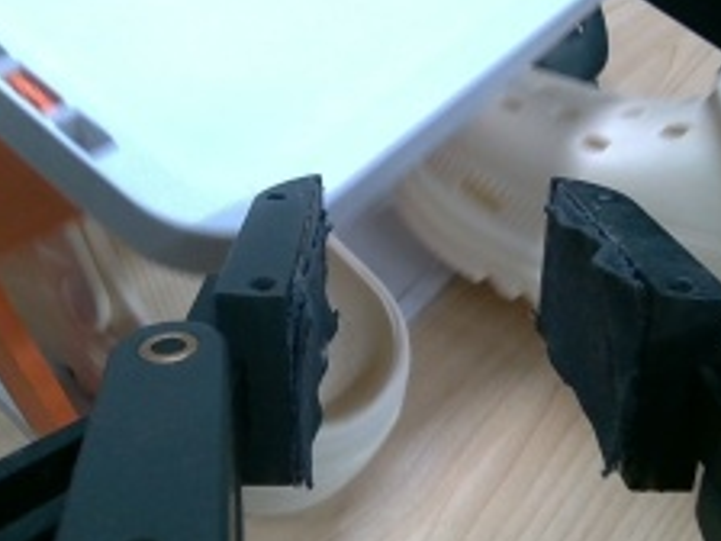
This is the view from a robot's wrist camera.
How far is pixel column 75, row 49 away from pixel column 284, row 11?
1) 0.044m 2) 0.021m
1)
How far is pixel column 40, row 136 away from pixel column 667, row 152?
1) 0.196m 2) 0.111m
1)
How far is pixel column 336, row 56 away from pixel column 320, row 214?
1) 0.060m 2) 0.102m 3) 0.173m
1)
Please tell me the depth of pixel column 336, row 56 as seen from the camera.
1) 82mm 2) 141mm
2)
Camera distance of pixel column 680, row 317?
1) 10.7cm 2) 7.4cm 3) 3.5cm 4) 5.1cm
2)
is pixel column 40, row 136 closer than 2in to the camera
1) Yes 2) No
2)
